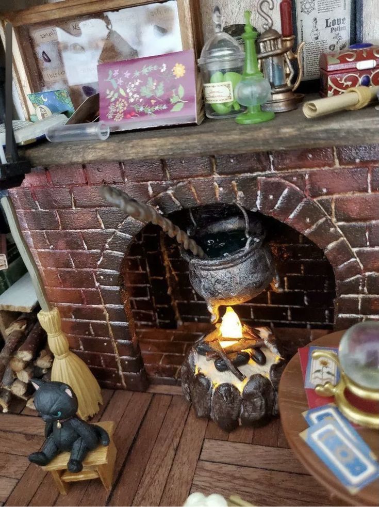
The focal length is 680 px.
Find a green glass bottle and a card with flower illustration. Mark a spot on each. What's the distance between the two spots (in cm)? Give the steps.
Green glass bottle: at (252, 82), depth ≈ 16.0 cm
Card with flower illustration: at (149, 91), depth ≈ 17.3 cm
Difference across the image ≈ 2.5 cm
Depth difference = 17.3 - 16.0 = 1.3 cm
Distance = √(difference across the image² + depth difference²) = √(2.5² + 1.3²) = 2.8 cm
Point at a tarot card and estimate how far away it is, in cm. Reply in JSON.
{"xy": [330, 415], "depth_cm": 15.5}
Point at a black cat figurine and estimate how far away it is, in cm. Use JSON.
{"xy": [63, 426], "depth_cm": 18.2}
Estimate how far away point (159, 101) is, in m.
0.172
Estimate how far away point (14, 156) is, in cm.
17.3
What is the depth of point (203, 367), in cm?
20.2
